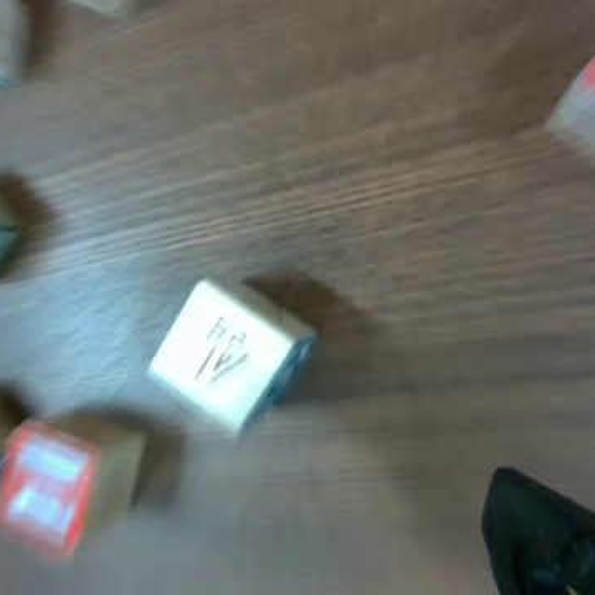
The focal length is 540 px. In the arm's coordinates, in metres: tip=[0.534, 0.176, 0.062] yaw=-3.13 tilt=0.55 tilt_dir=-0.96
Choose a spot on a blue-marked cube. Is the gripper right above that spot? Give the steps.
Blue-marked cube: at (232, 351)
Spot straight below the gripper: (305, 417)
Offset right in the image ~ -0.013 m
Offset up in the image ~ 0.021 m
Image right, in the arm's axes = (cos(yaw), sin(yaw)) = (cos(-3.13), sin(-3.13)) = (-1.000, -0.012)
Image up, in the arm's axes = (-sin(yaw), cos(yaw)) = (0.012, -1.000)
Move = offset right * image right + offset up * image up = -0.013 * (-1.000, -0.012) + 0.021 * (0.012, -1.000) = (0.013, -0.021) m
Target = tip + move = (0.534, 0.176) + (0.013, -0.021) = (0.547, 0.155) m
Distance to move = sqrt(0.013**2 + (-0.021)**2) = 0.025 m
Lined up (within 0.02 m)? 0.025 >= 0.02, so no
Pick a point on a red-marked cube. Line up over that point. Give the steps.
Red-marked cube: at (61, 480)
Spot straight below the gripper: (305, 417)
Offset right in the image ~ -0.066 m
Offset up in the image ~ -0.018 m
Image right, in the arm's axes = (cos(yaw), sin(yaw)) = (cos(-3.13), sin(-3.13)) = (-1.000, -0.012)
Image up, in the arm's axes = (-sin(yaw), cos(yaw)) = (0.012, -1.000)
Move = offset right * image right + offset up * image up = -0.066 * (-1.000, -0.012) + (-0.018) * (0.012, -1.000) = (0.066, 0.019) m
Target = tip + move = (0.534, 0.176) + (0.066, 0.019) = (0.600, 0.195) m
Distance to move = sqrt(0.066**2 + 0.019**2) = 0.069 m
Already lined up (within 0.02 m)? 0.069 >= 0.02, so no
